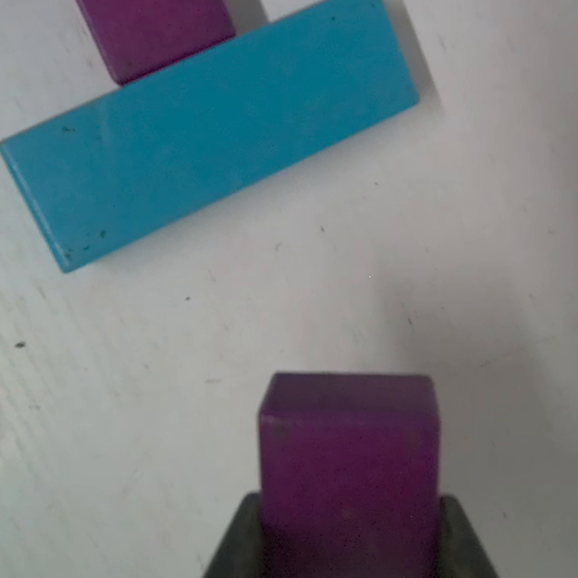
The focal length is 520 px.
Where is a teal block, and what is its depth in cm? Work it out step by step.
Position in the image: (138, 158)
Edge pixels: (30, 208), (397, 40)
Size in the image = sqrt((397 - 30)^2 + (208 - 40)^2) = 404 px
True size ≈ 9.0 cm
Distance = focal length * true size / size in the image = 520 * 9.0 / 404 = 11.6 cm
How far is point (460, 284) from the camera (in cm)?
14.9
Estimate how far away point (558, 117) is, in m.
0.153
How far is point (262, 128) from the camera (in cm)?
12.1
